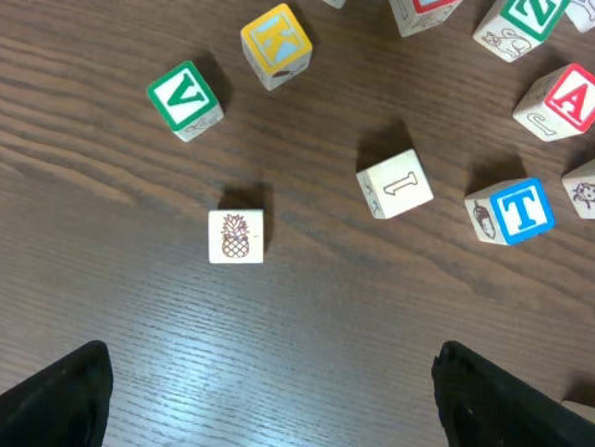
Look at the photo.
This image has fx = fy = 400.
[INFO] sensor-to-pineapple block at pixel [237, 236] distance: 22.2 cm.
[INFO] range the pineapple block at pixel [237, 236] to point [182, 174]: 6.1 cm.
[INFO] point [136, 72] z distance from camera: 24.6 cm.
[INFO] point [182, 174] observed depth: 25.0 cm.
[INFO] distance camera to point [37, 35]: 24.1 cm.
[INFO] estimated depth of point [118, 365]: 25.0 cm.
